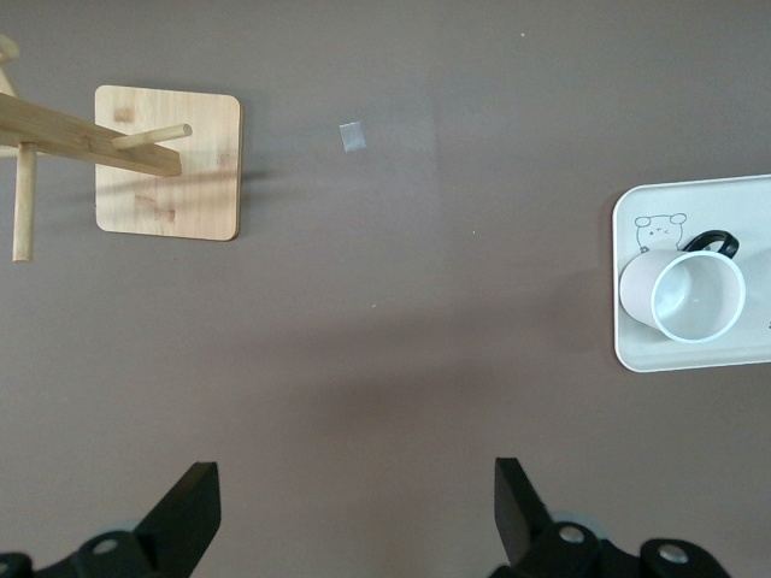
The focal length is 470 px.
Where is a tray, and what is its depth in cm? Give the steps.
Location: (654, 216)
Edge pixels: (692, 182), (692, 367)
Apparent size = 367 - 182 = 185 px
Physical size ≈ 22.0 cm
Distance from the camera = focal length * physical size / apparent size = 470 * 22.0 / 185 = 55.9 cm
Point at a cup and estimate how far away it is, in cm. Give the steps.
Location: (687, 294)
Edge pixels: (672, 251), (703, 342)
Apparent size = sqrt((703 - 672)^2 + (342 - 251)^2) = 96 px
Physical size ≈ 10.1 cm
Distance from the camera = focal length * physical size / apparent size = 470 * 10.1 / 96 = 49.4 cm
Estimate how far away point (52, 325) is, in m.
0.559
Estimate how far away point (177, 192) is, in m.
0.527
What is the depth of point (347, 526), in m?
0.594
